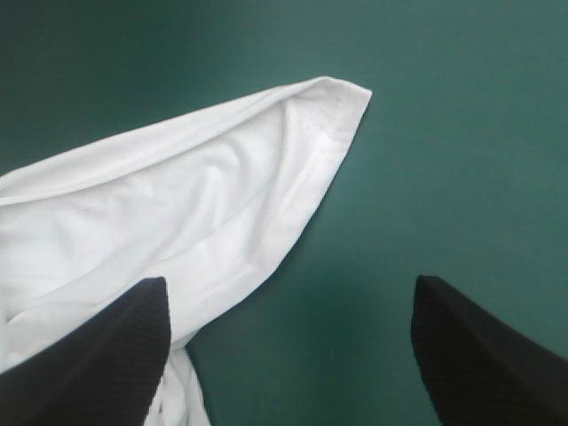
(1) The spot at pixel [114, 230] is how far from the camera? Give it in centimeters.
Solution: 30.6 centimeters
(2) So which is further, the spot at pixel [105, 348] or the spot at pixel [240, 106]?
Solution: the spot at pixel [240, 106]
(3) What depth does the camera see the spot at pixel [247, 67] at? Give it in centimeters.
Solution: 33.1 centimeters
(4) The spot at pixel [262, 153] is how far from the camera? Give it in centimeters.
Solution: 31.1 centimeters
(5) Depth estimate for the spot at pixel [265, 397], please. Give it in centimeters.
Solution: 27.7 centimeters
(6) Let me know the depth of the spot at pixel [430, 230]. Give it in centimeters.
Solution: 29.2 centimeters
